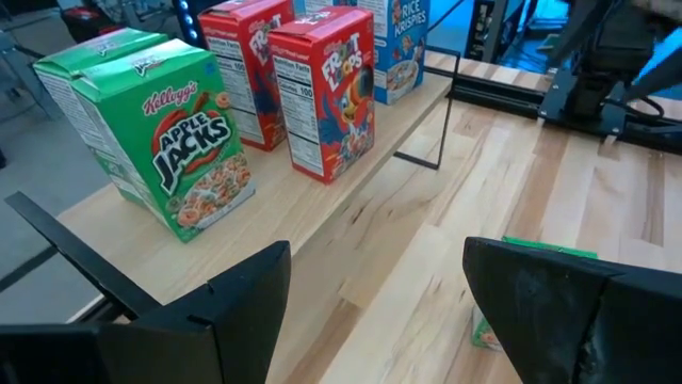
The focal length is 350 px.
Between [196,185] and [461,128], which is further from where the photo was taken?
[461,128]

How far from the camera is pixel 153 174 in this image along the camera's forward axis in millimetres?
215

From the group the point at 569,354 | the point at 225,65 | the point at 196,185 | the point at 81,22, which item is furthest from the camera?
the point at 81,22

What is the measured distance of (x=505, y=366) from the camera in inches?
12.91

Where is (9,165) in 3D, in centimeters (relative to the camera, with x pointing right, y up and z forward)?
(-205.6, 17.9, 209.6)

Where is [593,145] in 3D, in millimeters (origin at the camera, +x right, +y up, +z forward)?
(412, 82, 565)

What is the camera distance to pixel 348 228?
464 millimetres

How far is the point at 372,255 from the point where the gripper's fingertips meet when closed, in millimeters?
327

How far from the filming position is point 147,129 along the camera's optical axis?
0.201m

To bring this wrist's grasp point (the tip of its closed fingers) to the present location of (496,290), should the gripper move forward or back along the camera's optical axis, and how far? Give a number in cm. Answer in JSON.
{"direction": "back", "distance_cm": 2.3}

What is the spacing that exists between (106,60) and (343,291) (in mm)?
306

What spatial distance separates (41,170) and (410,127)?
2.541m

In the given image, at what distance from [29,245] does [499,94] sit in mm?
2114

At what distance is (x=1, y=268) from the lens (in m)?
1.554

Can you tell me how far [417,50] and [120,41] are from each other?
0.919 feet

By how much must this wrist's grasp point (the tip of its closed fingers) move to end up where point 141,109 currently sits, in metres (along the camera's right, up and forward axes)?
(-0.125, 0.068, 0.085)

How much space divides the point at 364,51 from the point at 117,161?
19.9 centimetres

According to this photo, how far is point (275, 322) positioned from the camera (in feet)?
0.295

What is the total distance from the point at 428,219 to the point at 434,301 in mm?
123

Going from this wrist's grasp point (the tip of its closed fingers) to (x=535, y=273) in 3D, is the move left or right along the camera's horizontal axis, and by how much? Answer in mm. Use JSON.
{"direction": "right", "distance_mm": 30}

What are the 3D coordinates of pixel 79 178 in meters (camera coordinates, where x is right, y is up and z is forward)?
(-1.528, 0.094, 1.971)

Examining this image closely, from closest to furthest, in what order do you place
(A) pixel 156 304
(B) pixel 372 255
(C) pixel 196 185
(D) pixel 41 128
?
(A) pixel 156 304 < (C) pixel 196 185 < (B) pixel 372 255 < (D) pixel 41 128

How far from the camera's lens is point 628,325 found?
5.1 centimetres

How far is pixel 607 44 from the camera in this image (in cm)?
49.1

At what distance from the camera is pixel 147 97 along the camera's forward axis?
7.66 inches

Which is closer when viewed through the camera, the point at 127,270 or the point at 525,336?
the point at 525,336
